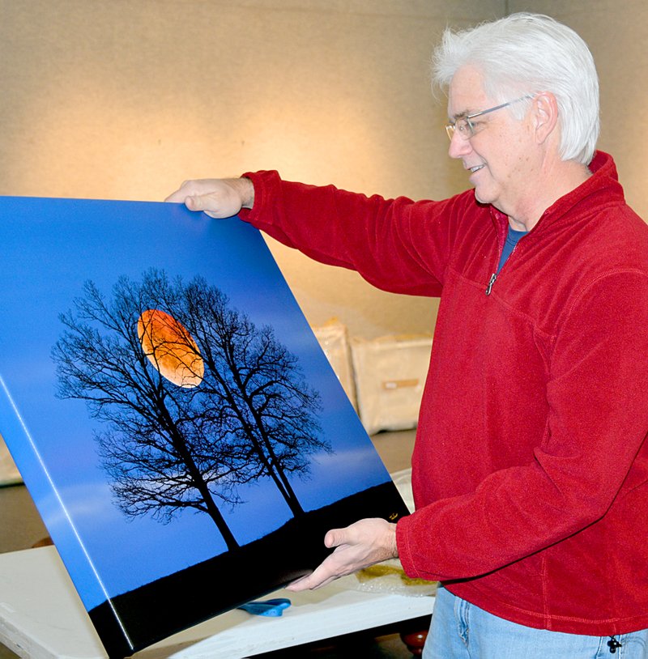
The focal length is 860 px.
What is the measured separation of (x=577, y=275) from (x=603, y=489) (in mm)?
267

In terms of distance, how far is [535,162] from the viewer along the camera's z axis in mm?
1193

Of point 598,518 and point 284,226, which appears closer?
point 598,518

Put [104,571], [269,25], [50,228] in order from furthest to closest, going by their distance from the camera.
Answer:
[269,25] > [50,228] > [104,571]

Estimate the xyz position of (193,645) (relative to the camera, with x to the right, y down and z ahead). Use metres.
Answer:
(-0.23, 0.55, 1.51)

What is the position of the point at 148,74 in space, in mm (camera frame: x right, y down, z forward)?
(-997, -1453, 4910)

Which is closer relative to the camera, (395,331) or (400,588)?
(400,588)

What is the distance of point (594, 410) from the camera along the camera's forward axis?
1.03 m

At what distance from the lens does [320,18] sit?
5.36m

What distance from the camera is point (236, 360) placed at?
1.40 metres

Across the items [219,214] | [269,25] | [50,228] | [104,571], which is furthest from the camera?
[269,25]

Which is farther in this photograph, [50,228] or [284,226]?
[284,226]

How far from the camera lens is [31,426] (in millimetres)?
1028

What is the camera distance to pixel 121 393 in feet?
3.82

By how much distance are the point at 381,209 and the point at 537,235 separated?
438 mm

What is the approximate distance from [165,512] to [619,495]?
606mm

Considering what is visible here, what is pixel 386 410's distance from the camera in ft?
17.2

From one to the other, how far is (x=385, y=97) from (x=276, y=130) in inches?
32.1

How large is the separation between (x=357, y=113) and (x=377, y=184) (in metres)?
0.48

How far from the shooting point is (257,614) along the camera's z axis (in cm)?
160

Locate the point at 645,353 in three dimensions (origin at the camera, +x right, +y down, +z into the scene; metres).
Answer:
(0.38, 0.03, 1.03)

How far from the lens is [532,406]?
1.17 m

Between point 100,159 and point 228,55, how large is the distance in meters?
0.99
